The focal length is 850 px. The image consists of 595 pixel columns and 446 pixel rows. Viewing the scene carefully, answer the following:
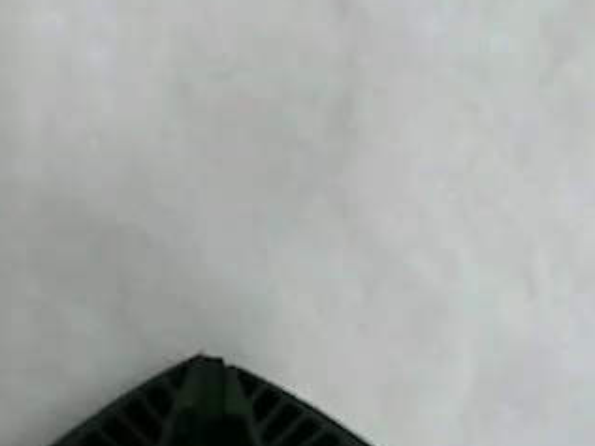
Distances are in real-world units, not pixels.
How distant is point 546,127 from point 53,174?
7.1 cm

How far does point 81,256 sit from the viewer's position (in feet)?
0.412

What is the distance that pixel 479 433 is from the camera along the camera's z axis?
12.6cm

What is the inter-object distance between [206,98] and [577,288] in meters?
0.060

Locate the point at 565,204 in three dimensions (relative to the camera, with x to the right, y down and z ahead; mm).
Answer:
(38, -3, 122)

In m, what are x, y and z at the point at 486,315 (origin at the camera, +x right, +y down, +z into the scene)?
(0.027, 0.013, 0.124)

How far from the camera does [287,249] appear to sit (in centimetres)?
12.4

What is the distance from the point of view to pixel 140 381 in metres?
0.127

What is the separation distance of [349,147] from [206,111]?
0.021 meters

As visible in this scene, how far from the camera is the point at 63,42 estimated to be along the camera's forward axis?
0.122 m

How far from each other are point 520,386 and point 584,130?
38mm

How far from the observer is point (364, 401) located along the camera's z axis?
0.126 meters

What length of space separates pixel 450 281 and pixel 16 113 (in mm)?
68

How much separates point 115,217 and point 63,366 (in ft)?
0.080

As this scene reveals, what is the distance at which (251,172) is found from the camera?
12.3 centimetres

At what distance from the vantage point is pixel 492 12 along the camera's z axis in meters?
0.120

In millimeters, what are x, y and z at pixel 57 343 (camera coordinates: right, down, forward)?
(-36, 18, 127)

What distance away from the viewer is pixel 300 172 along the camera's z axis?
0.123m
